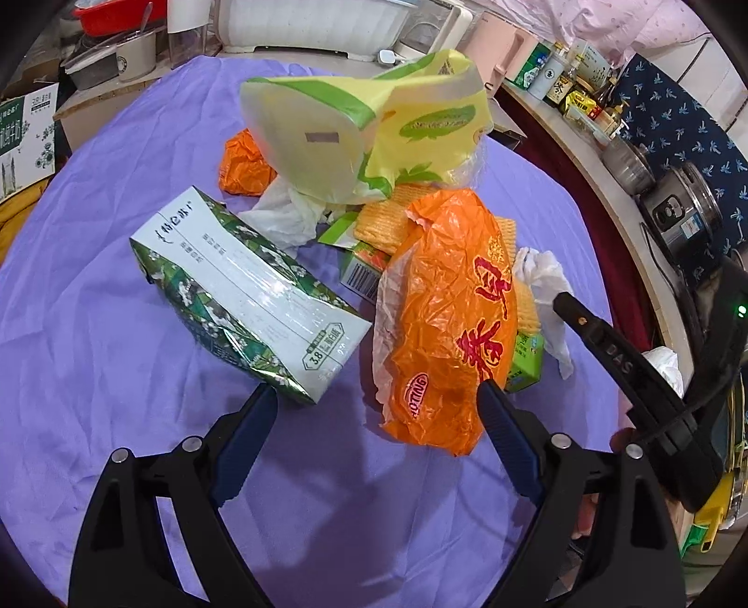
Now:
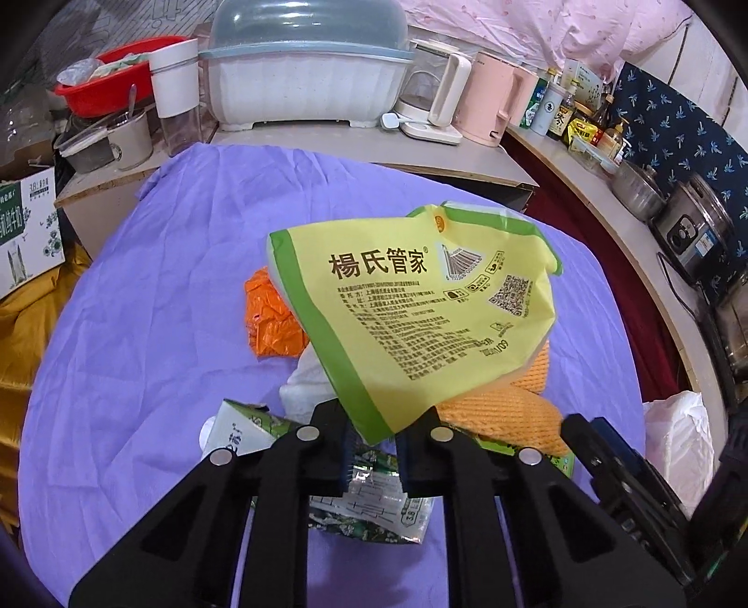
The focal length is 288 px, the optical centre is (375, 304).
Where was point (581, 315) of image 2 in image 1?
[554, 236]
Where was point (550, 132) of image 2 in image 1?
[547, 98]
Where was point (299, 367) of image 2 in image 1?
[263, 200]
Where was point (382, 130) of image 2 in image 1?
[378, 64]
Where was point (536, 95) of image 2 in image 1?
[537, 59]
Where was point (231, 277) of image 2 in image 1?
[214, 139]
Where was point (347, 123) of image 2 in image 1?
[345, 55]
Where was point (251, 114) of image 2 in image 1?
[254, 38]
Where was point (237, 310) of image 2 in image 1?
[214, 161]
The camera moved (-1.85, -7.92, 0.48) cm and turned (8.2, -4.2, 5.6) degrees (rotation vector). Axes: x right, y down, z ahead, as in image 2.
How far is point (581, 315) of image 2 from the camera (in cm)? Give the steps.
In image 1: (554, 236)
Lens distortion: too large to triangulate
Depth by eye ≈ 29.5 cm
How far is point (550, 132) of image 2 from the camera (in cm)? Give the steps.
In image 1: (547, 98)
Lens distortion: too large to triangulate
Depth by eye ≈ 70.7 cm
